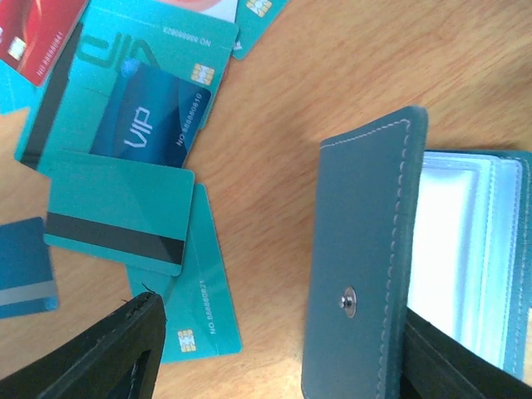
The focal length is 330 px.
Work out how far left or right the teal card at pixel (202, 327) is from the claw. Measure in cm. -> 3.2 cm to the left
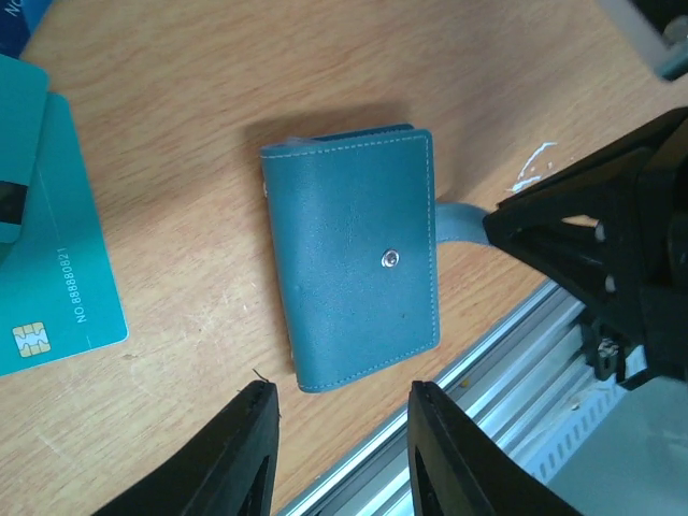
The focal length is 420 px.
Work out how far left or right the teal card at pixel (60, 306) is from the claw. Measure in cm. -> 9.6 cm to the left
